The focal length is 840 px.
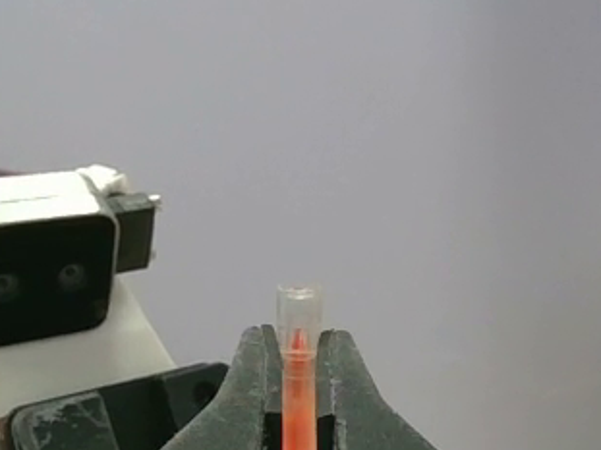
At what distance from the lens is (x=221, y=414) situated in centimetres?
10.1

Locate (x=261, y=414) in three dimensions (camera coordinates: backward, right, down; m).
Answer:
(-0.101, -0.005, 0.023)

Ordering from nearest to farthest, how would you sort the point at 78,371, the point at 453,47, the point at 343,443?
the point at 343,443
the point at 78,371
the point at 453,47

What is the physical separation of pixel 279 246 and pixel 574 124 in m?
0.297

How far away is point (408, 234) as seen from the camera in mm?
793

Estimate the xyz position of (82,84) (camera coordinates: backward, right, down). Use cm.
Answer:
(-80.4, -20.8, -13.4)

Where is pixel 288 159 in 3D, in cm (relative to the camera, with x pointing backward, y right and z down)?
(-79.5, -1.1, -6.1)

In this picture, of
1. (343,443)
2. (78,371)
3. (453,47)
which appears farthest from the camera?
(453,47)

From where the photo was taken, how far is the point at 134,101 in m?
0.802

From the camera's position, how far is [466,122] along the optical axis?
2.553 ft

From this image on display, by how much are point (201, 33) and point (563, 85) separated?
33.7cm

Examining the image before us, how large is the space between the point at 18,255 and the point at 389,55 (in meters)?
0.606

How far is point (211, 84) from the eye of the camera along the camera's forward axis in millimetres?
794

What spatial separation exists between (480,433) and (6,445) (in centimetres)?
66.1

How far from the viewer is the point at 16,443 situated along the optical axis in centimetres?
20.2

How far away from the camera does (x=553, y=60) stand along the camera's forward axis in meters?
0.766

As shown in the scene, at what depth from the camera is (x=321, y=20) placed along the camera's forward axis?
2.556 ft

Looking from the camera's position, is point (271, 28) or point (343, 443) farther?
point (271, 28)

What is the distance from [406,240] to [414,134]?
0.328 ft

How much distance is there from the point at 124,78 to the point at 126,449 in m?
0.631

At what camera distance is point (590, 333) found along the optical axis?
78.7 centimetres

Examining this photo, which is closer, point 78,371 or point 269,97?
point 78,371
